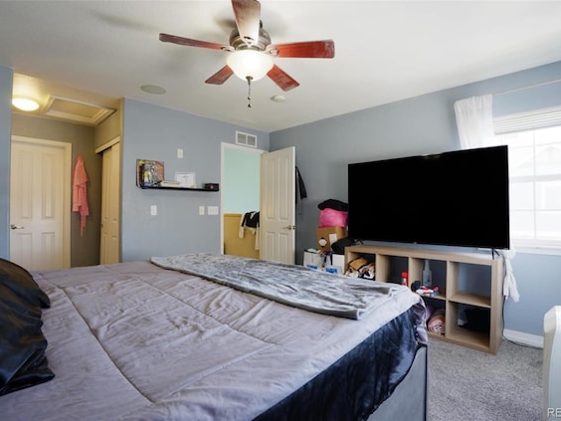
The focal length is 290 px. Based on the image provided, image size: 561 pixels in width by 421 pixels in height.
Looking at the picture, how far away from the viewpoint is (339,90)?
9.95 feet

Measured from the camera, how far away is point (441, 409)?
162 centimetres

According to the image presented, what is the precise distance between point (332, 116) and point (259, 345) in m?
3.58

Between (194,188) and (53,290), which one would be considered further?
(194,188)

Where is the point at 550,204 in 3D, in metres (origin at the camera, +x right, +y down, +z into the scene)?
(2.38, -0.05, 2.40)

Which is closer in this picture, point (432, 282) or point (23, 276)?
point (23, 276)

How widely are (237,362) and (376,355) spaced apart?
563mm

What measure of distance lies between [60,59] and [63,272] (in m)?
1.89

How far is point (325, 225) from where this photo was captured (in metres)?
3.66

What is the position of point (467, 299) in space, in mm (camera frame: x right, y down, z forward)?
(1673, 788, 2469)

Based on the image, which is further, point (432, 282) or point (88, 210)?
point (88, 210)

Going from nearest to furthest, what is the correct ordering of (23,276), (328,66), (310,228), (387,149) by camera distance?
(23,276) < (328,66) < (387,149) < (310,228)

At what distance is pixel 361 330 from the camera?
38.4 inches

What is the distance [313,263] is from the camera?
12.0ft

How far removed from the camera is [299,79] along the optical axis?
9.18 ft

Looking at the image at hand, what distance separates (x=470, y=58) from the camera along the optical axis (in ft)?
7.69

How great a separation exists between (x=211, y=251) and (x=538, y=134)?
3.86 m

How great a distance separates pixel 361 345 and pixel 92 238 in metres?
4.62

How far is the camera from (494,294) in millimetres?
2256

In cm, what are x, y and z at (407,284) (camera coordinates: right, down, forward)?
(126, 73, 277)

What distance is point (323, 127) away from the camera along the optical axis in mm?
4018

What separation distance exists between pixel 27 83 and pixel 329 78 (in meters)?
3.14

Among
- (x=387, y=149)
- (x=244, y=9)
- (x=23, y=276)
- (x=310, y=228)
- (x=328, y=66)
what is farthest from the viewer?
(x=310, y=228)
